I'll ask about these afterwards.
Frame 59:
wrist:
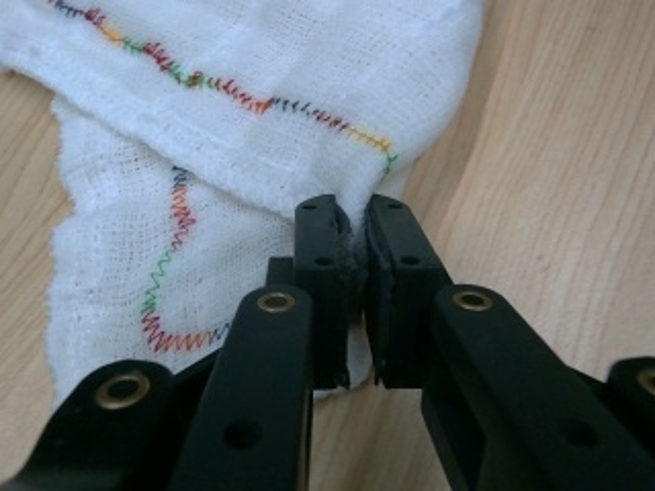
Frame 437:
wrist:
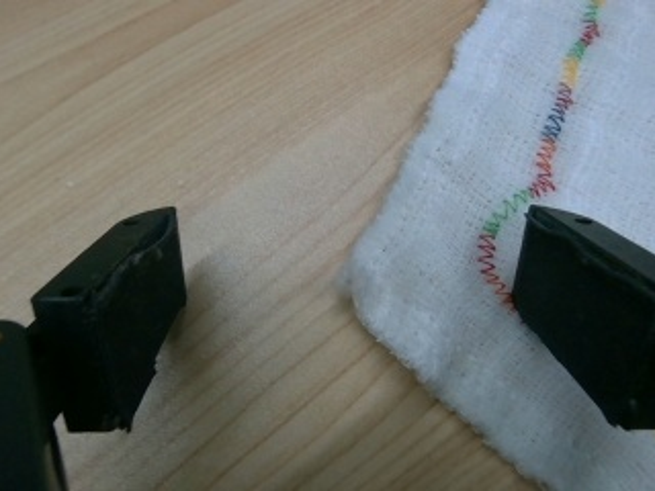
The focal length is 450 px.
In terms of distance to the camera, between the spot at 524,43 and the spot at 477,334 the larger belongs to the spot at 524,43.
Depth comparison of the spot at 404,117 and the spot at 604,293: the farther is the spot at 404,117.
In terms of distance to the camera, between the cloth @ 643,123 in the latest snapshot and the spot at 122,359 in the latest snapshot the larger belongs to the cloth @ 643,123 in the latest snapshot.
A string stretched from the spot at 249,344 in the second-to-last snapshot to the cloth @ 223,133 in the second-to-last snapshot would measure 2.5 in.
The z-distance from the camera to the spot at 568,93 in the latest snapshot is 5.1 in.
